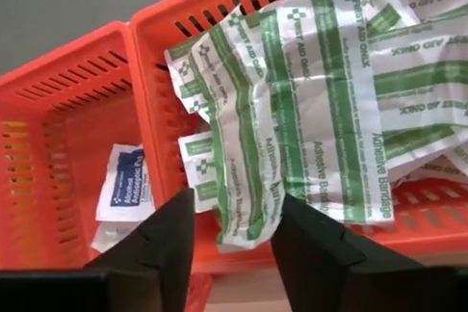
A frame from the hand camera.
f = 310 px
Operator: Before approaching the orange tray at pixel (451, 214), how far must I move horizontally and vertically to be lined up? Tell me briefly.
Robot: Slide 3 inches to the right and 0 inches down.
Operator: Is the green-and-white strip packet at pixel (325, 103) less than 0.8 inches from the gripper's fingertips?
Robot: no
